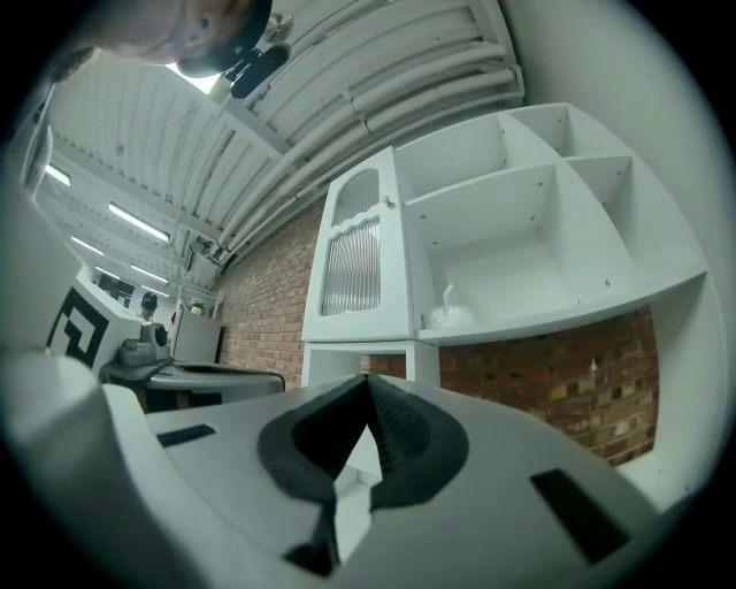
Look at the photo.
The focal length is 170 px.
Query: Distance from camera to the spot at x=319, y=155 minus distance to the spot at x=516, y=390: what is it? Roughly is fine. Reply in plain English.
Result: It's 698 mm deeper.
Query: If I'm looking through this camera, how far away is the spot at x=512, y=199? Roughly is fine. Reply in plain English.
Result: 329 mm, roughly.
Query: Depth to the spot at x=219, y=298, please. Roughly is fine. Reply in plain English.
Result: Roughly 2104 mm.
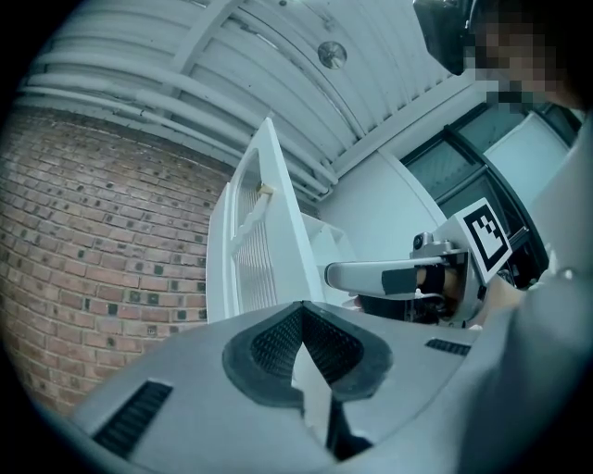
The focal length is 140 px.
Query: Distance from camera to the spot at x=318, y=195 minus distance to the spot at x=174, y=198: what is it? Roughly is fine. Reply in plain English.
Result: It's 1052 mm deeper.
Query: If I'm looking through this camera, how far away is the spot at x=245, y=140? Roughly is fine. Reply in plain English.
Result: 864 mm, roughly.
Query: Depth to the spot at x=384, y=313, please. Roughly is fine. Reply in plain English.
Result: Roughly 136 mm.
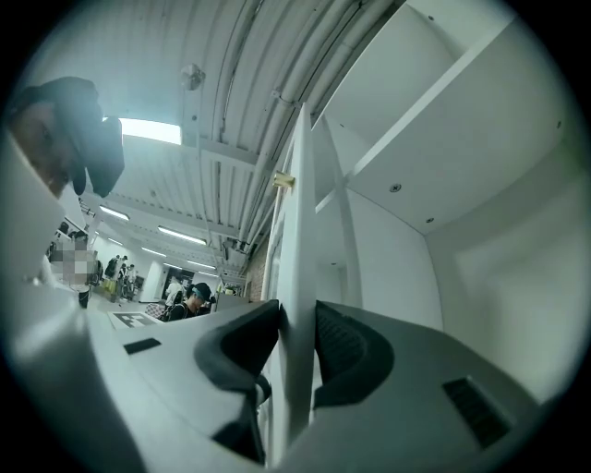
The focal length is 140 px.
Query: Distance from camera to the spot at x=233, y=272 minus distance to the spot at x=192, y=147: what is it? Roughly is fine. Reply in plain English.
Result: It's 3700 mm deeper.
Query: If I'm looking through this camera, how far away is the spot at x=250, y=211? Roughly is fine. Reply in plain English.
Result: 1718 mm, roughly.
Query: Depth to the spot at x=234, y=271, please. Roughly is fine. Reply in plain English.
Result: Roughly 4815 mm.
